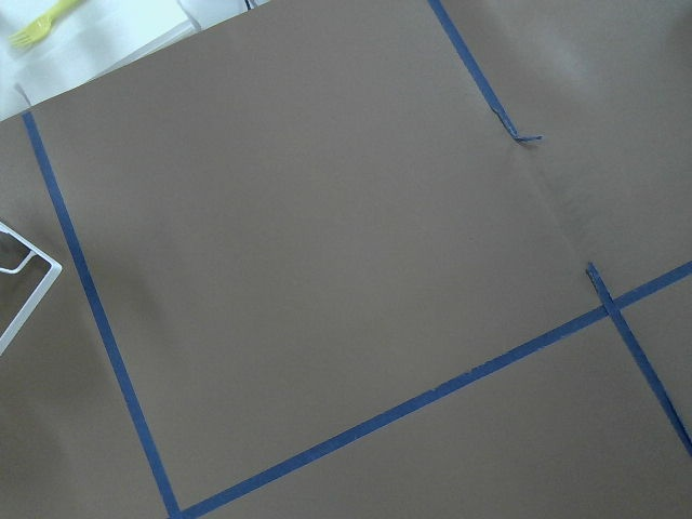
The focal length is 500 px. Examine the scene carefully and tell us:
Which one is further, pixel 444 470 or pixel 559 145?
pixel 559 145

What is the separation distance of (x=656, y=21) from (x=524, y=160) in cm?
19.1

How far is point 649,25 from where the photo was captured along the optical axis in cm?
46.9

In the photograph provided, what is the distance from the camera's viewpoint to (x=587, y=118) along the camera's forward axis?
45.5 cm

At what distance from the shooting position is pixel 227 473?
41.0cm

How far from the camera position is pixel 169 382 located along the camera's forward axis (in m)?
0.425

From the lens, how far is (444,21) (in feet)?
1.567

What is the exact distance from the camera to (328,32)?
479mm

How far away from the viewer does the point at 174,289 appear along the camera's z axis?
43.9cm

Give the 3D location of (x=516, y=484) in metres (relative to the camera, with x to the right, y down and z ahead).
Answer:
(0.135, 0.178, 0.401)

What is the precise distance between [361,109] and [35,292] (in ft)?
1.081

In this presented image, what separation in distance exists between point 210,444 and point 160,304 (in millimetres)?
126

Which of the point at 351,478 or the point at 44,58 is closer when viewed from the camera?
the point at 351,478

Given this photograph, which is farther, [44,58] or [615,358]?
[44,58]

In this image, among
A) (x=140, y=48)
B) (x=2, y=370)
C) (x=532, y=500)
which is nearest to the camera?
(x=532, y=500)

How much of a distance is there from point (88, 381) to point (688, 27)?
24.81 inches

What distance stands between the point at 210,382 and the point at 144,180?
0.193 meters

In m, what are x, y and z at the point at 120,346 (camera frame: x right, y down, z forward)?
(-0.194, 0.072, 0.432)

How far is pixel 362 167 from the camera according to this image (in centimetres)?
45.4

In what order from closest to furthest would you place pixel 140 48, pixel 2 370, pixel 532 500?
pixel 532 500 → pixel 2 370 → pixel 140 48

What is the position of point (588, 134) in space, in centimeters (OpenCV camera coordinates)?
(21.8, -11.5, 45.2)

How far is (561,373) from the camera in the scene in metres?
0.415

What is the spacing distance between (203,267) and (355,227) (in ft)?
0.451
